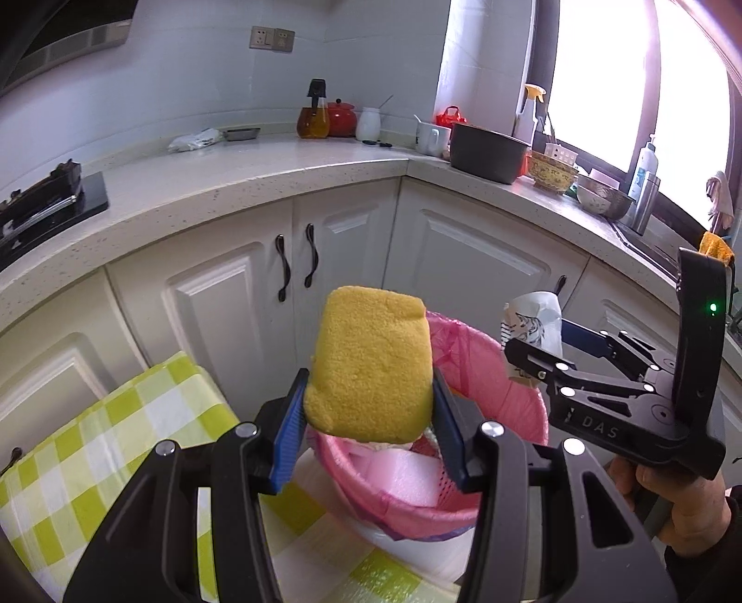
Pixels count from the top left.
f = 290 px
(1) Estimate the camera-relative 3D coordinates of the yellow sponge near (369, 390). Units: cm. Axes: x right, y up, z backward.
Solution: (0.0, -3.2, -10.4)
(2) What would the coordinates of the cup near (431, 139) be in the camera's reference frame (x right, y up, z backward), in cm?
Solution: (15.6, 41.9, -62.5)
